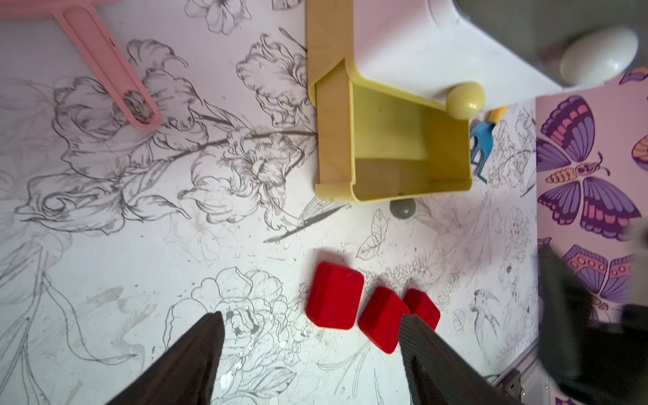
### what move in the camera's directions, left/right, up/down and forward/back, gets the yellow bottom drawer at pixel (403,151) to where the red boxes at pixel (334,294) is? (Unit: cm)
left by 10.0; down by 15.0; back by 7.8

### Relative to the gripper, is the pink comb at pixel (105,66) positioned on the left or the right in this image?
left

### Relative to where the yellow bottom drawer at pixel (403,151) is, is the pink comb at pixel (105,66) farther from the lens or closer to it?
closer

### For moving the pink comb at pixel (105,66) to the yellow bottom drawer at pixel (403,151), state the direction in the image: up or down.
down

